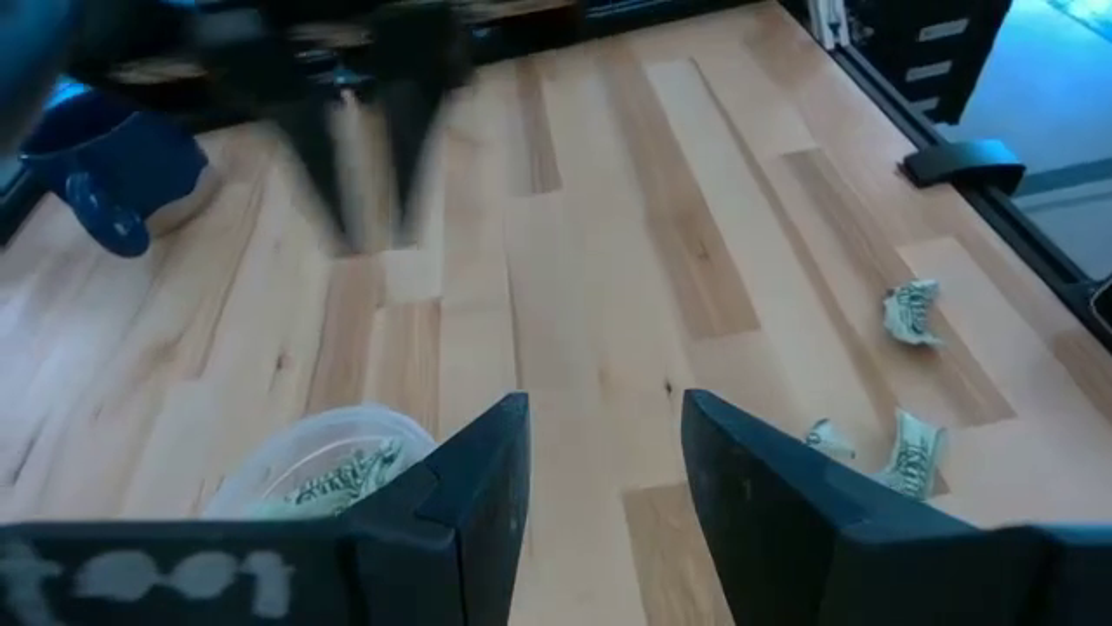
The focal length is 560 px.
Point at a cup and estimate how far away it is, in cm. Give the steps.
Location: (122, 164)
Edges: (61, 100), (179, 225)
Apparent size = √((179 − 61)² + (225 − 100)²) = 172 px
Real size ≈ 12.8 cm
Distance = focal length × real size / apparent size = 560 × 12.8 / 172 = 41.7 cm
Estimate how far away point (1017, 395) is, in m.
0.252
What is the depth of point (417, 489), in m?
0.067
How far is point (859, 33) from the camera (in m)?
0.564
